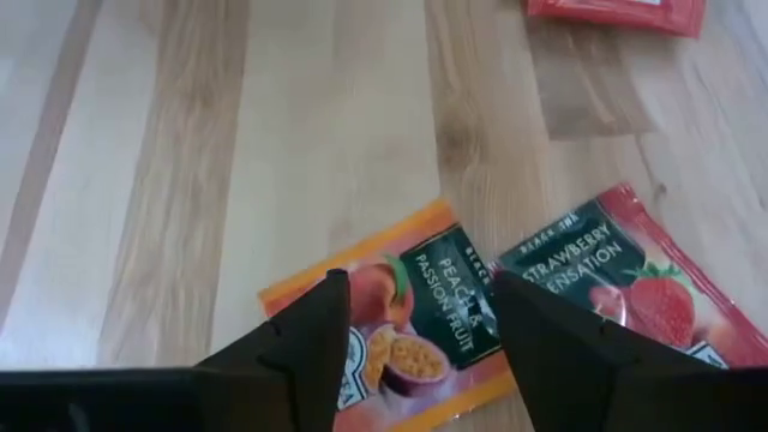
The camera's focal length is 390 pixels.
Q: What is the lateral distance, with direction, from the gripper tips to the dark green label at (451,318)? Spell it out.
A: right twelve millimetres
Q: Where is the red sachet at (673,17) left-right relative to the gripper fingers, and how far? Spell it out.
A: right one hundred millimetres
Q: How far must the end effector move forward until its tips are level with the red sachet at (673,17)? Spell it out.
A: seventy-one millimetres
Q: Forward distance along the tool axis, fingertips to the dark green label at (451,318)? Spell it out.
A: fourteen millimetres
